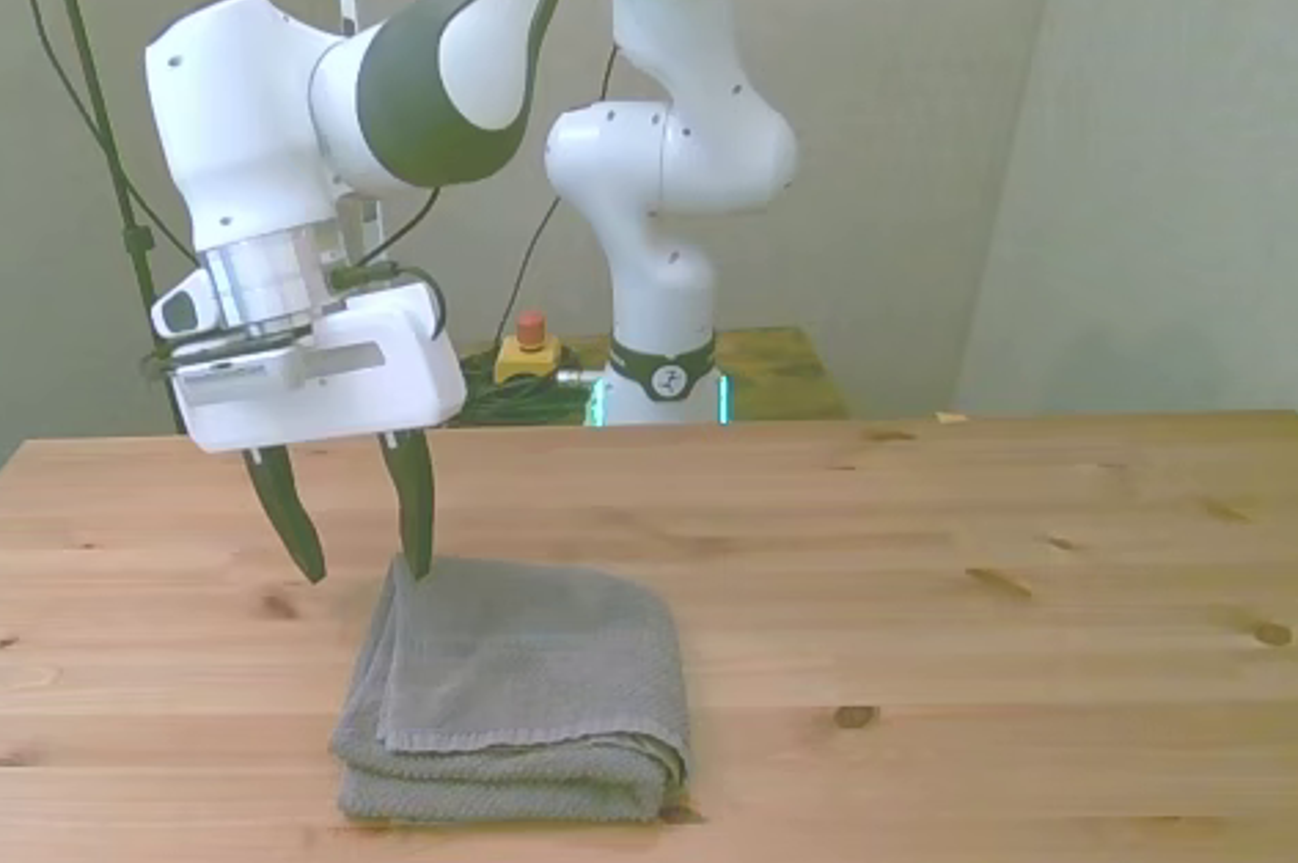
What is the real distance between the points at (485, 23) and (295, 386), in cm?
23.3
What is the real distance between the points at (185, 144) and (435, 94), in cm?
14.3
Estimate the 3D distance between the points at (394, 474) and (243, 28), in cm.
26.1
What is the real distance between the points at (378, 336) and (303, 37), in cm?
18.5
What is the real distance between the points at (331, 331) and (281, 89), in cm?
13.5
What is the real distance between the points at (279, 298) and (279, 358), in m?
0.052
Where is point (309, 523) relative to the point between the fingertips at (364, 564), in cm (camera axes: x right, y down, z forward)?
-3.9, -2.7, 1.6
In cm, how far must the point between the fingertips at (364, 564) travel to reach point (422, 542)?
5.1
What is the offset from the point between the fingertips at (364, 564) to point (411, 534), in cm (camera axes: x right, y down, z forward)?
3.4, -2.1, -4.0
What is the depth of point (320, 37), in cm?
64.9
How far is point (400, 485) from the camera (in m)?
0.664
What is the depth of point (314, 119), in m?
0.641
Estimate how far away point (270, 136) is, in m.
0.603
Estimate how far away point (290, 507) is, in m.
0.717
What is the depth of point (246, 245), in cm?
61.3
